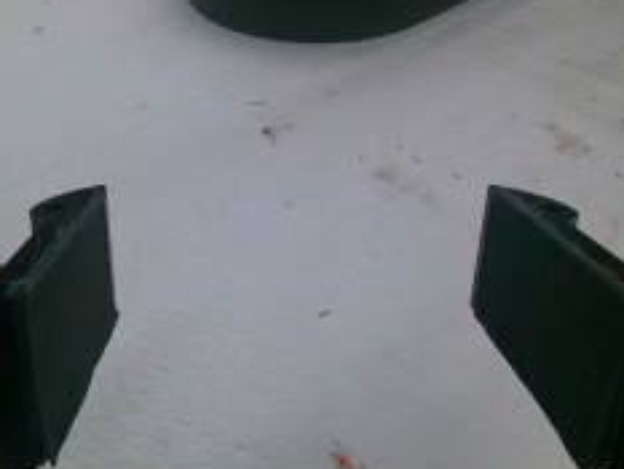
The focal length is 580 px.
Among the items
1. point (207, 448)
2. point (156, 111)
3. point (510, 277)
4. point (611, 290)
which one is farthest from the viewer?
point (156, 111)

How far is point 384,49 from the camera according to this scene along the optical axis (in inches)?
11.25

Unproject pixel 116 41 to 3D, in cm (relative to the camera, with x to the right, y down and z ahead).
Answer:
(-10.0, -9.9, 28.5)

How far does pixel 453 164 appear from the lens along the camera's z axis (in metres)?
0.225

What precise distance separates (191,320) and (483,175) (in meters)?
0.120

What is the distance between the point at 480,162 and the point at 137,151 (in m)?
0.131

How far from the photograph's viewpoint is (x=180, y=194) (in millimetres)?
206

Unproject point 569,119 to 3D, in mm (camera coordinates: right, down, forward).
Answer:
(104, -47, 249)

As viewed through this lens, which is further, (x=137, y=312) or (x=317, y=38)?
(x=317, y=38)

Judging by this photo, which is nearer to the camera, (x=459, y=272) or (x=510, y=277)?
(x=510, y=277)

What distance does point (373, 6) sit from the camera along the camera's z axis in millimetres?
281

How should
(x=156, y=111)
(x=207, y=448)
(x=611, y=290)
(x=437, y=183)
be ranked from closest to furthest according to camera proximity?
(x=611, y=290)
(x=207, y=448)
(x=437, y=183)
(x=156, y=111)

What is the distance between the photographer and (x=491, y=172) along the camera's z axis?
22.3 cm

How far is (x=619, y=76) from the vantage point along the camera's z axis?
274mm

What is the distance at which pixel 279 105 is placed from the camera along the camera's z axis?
0.813 ft

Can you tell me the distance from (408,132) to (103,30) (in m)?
0.171

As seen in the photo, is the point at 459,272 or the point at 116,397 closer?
the point at 116,397

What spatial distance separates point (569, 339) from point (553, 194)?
143mm

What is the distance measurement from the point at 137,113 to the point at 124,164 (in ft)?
0.114

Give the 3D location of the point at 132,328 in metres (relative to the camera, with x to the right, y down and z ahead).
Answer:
(-0.052, 0.027, 0.164)

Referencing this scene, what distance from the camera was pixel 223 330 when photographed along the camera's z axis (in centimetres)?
16.6

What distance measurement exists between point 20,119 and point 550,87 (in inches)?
9.10

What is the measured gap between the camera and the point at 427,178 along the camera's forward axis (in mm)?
218
